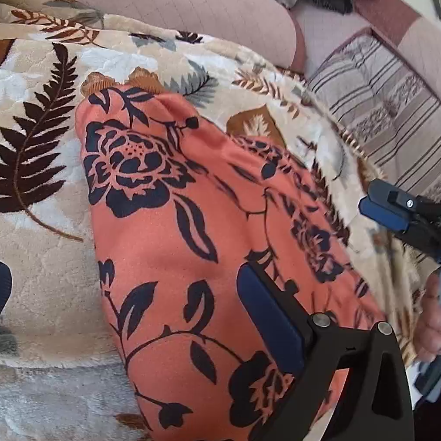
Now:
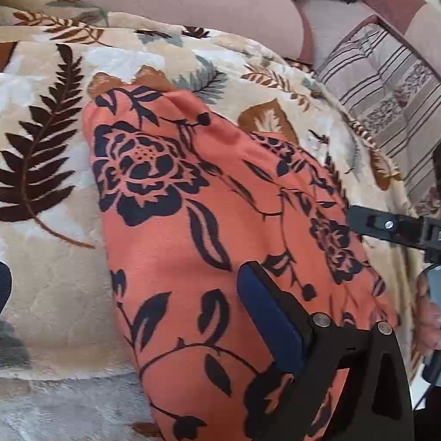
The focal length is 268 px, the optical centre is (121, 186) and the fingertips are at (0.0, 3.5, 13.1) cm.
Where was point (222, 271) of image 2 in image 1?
[208, 262]
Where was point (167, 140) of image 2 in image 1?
[156, 139]
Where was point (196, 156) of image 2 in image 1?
[183, 156]
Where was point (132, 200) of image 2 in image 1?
[121, 193]
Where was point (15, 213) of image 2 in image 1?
[6, 204]
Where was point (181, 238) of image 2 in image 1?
[168, 229]
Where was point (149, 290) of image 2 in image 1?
[137, 279]
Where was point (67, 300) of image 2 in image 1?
[55, 290]
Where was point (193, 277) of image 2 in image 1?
[181, 267]
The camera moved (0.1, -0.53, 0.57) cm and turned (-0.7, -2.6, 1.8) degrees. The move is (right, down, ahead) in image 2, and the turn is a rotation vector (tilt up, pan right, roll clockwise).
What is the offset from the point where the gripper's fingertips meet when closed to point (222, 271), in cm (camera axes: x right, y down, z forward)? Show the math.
In image 1: (208, 262)
Lens distortion: too large to triangulate
Depth ≈ 11.5 cm
Right of the camera ≈ 4.7 cm
Down from the camera ≈ 4.0 cm
Offset = (right, down, depth) - fingertips = (4.7, 4.0, 11.5) - (0.0, 3.5, 13.1) = (4.7, 0.5, -1.6) cm
If I closed now, would that point be between the fingertips? maybe
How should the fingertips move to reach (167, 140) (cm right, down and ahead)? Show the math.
In image 1: (156, 139)
Lens distortion: small
With the camera's turn undone = (156, 139) rotated by (0.7, 2.6, -1.8) degrees = (167, 134)
Disparity in y = 134 - 140 = -6 px, too small to triangulate
Depth ≈ 16.4 cm
Right of the camera = (x - centre x) · depth / focal length = (167 - 121) · 16.4 / 268 = 2.8 cm
Down from the camera = (y - centre y) · depth / focal length = (140 - 186) · 16.4 / 268 = -2.8 cm
Offset = (right, down, depth) - fingertips = (2.8, -2.8, 16.4) - (0.0, 3.5, 13.1) = (2.8, -6.3, 3.3) cm
If I closed now, would that point be between the fingertips? no
